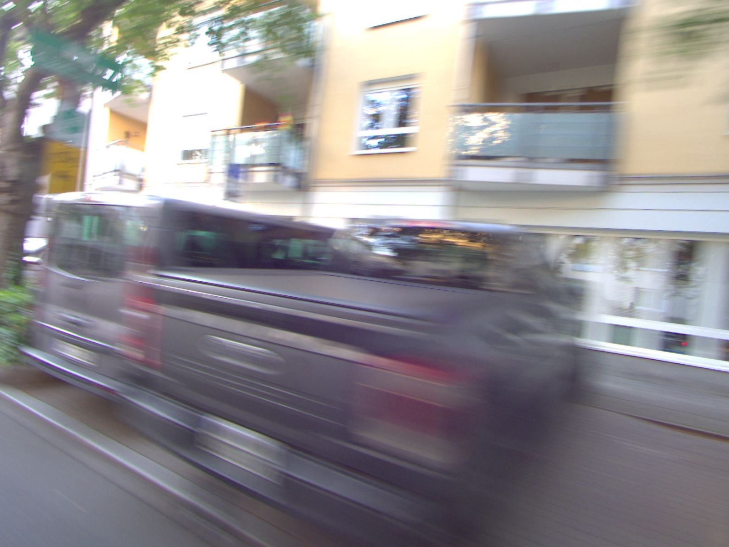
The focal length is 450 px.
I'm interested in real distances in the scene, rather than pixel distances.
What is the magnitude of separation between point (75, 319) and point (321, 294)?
9.17 feet

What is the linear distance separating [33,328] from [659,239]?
8.66 m

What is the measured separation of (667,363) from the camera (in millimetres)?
7064

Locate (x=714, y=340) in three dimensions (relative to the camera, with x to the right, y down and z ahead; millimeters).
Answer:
(5354, 991, 6898)

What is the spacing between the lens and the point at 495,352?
7.42 feet

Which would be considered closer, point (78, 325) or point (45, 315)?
point (78, 325)

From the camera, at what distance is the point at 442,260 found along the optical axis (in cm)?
347

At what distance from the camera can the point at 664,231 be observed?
726cm

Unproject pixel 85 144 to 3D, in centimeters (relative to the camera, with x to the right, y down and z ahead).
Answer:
(-337, -149, 545)

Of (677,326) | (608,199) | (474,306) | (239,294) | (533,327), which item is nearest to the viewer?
(239,294)

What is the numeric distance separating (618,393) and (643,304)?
2.07 m

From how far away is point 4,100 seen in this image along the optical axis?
661 centimetres

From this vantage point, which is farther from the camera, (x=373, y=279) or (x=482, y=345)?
(x=373, y=279)

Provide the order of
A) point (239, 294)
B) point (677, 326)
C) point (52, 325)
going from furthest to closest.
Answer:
point (677, 326) > point (52, 325) > point (239, 294)

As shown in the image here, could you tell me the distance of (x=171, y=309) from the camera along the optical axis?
2457mm

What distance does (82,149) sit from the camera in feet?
17.8

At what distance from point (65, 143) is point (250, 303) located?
4654 millimetres

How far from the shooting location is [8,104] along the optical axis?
6.53 meters

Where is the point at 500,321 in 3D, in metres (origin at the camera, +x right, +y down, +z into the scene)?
(0.75, 0.26, 2.48)

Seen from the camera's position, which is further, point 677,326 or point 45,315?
point 677,326

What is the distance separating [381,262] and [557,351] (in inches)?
63.5

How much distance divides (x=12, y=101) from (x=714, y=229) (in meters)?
10.4

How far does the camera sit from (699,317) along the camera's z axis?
706cm
